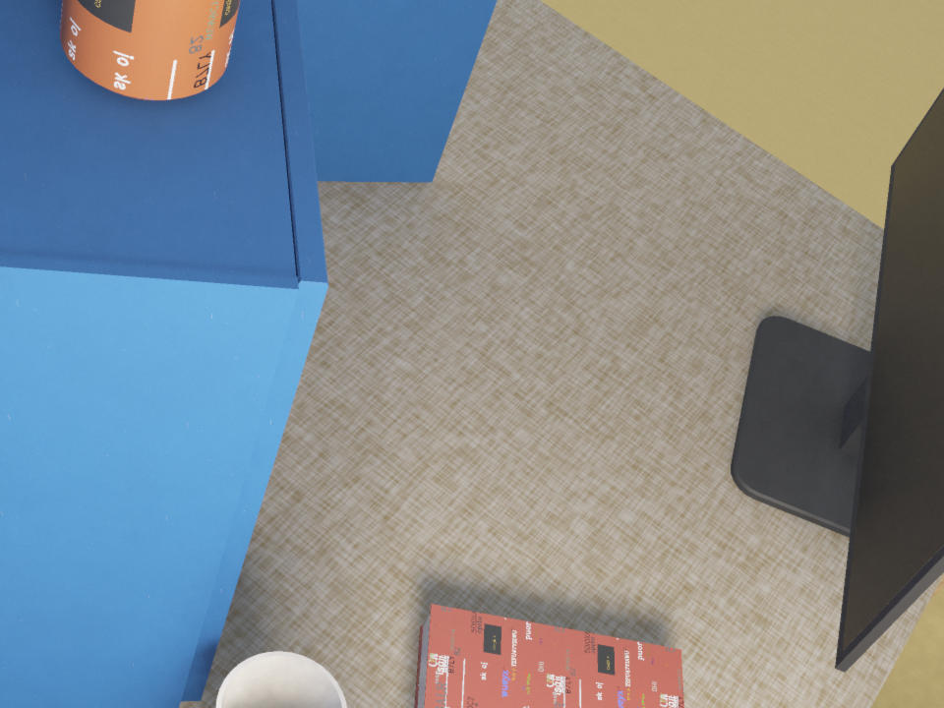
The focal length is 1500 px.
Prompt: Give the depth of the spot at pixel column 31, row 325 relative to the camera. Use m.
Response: 0.68

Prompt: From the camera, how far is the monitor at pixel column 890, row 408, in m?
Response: 1.18

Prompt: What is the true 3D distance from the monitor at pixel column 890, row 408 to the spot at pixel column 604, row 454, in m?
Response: 0.23

